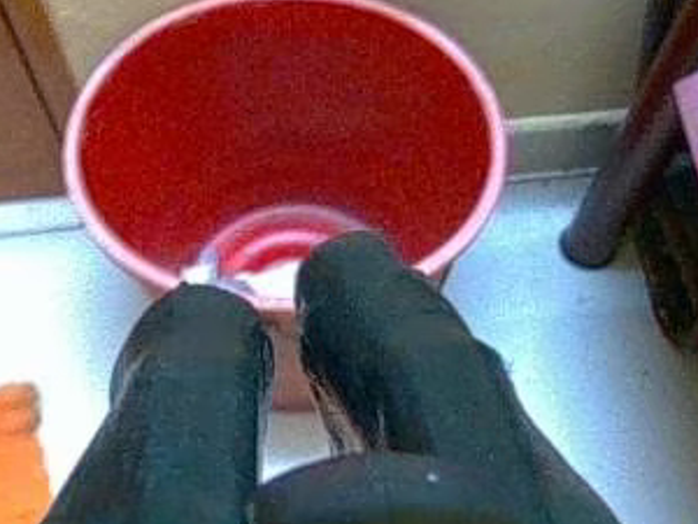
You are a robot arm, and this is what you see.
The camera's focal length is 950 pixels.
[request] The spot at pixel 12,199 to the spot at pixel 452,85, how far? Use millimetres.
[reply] 486 millimetres
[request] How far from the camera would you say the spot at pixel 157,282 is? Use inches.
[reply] 22.1 inches
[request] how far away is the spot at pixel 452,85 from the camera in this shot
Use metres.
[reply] 0.661 metres
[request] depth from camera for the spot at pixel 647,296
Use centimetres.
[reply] 87.5 centimetres
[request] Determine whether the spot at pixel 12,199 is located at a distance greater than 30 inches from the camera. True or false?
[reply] true
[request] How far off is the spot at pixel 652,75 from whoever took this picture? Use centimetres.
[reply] 64.6 centimetres
